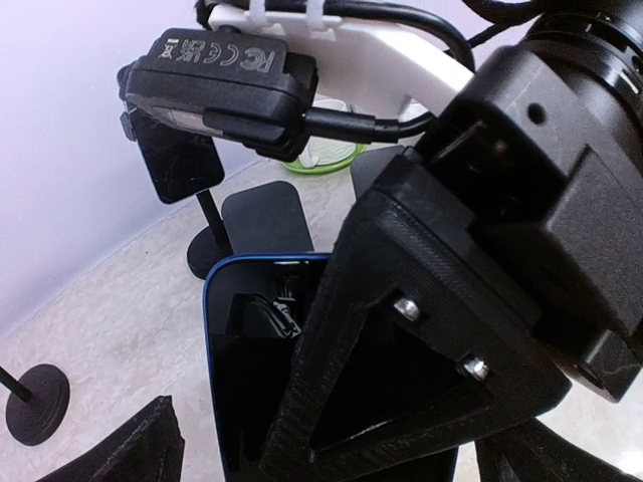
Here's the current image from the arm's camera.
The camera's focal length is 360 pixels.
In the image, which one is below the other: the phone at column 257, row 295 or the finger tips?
the finger tips
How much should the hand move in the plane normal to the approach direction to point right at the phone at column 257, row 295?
19 millimeters left, 31 millimeters up
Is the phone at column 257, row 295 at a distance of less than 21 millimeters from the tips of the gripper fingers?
no
